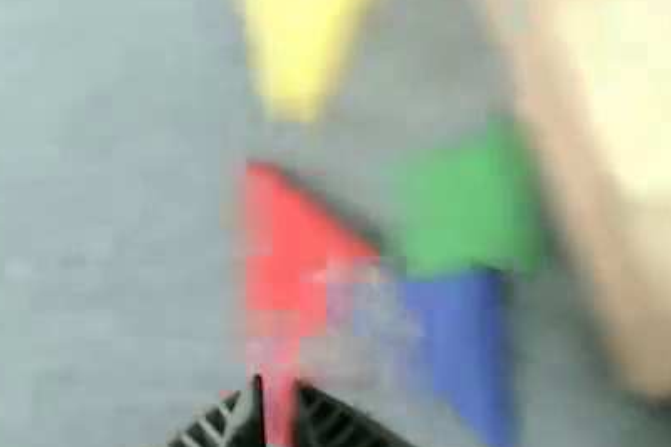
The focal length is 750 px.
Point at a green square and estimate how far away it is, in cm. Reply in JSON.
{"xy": [466, 195], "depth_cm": 20.1}
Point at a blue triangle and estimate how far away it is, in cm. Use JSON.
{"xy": [457, 308], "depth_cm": 19.6}
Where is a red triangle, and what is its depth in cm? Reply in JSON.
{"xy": [298, 250], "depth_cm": 23.0}
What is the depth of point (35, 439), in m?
0.27
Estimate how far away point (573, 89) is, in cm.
19.9
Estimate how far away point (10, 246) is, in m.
0.30
